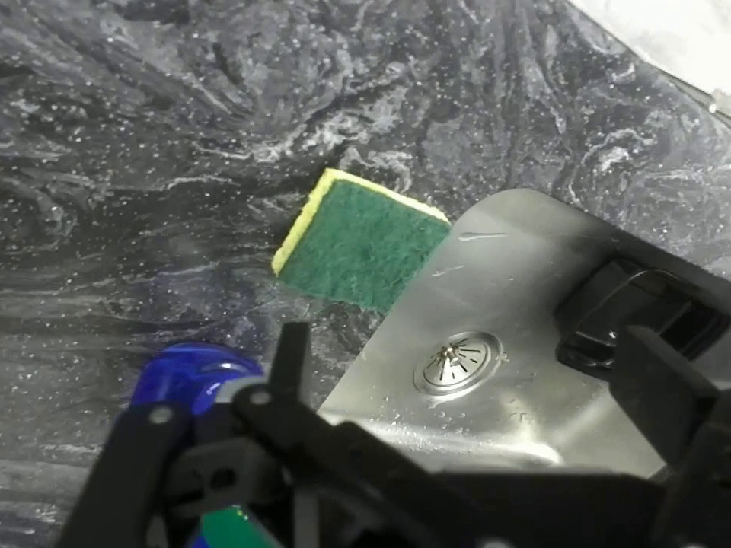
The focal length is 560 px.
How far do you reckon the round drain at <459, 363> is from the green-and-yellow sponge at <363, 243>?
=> 41.8 cm
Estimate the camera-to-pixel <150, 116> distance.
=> 24.7 cm
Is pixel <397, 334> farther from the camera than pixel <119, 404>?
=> yes
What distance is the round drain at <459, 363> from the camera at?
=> 69.1 cm
